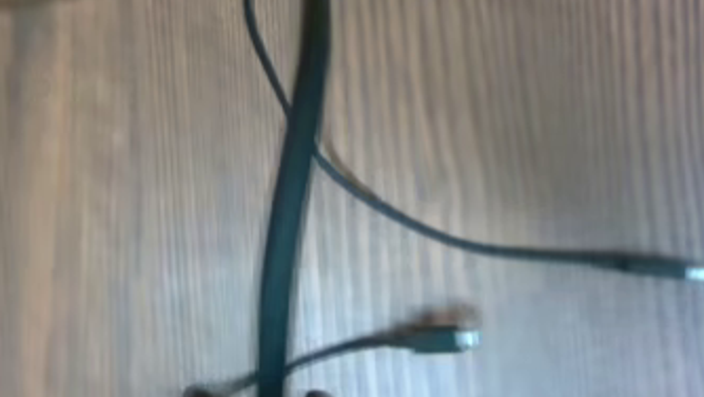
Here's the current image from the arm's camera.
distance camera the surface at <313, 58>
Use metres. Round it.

0.34 m

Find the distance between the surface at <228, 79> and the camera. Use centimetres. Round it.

35 cm

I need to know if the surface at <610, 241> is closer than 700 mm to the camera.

Yes

